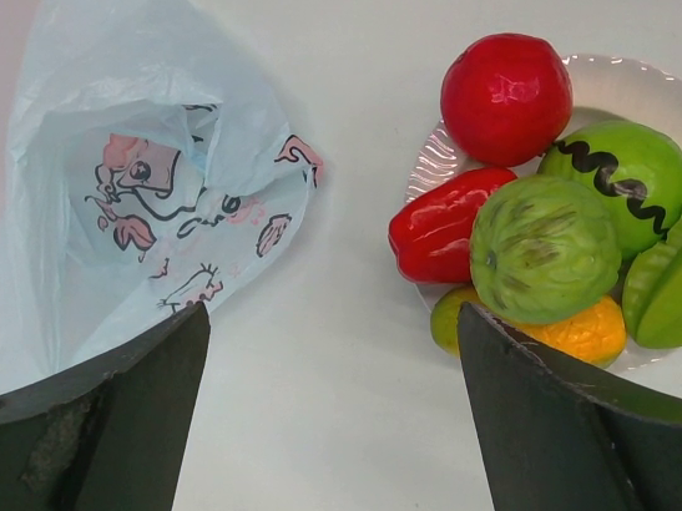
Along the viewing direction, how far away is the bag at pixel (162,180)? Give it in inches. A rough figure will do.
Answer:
20 in or so.
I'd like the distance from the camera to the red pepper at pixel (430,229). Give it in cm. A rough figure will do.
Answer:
Estimated at 30 cm.
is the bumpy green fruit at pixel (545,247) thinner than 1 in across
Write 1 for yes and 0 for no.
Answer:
0
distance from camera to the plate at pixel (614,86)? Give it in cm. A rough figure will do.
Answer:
I'd say 30 cm.
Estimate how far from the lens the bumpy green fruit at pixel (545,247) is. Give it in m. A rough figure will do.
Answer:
Estimated at 0.21 m.
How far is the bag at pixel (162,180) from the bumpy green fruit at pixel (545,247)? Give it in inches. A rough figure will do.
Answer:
About 17 in apart.
